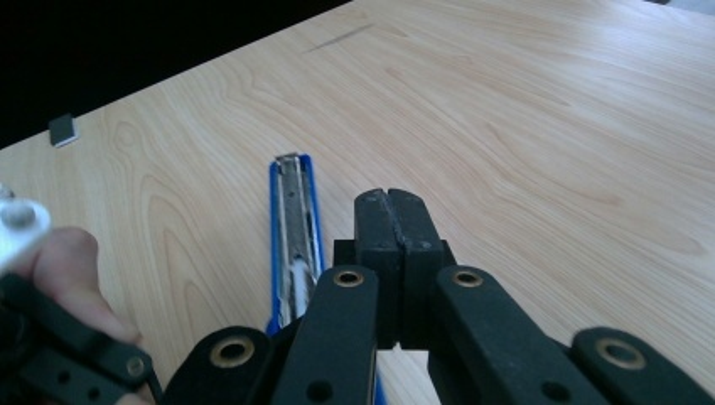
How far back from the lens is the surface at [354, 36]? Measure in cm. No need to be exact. 39 centimeters
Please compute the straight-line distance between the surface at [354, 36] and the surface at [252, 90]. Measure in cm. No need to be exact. 13 centimeters
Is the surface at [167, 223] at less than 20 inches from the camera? Yes
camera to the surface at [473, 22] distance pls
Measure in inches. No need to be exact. 15 inches
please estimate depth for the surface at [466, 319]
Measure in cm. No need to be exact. 6 centimeters
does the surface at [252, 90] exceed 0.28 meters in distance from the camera Yes
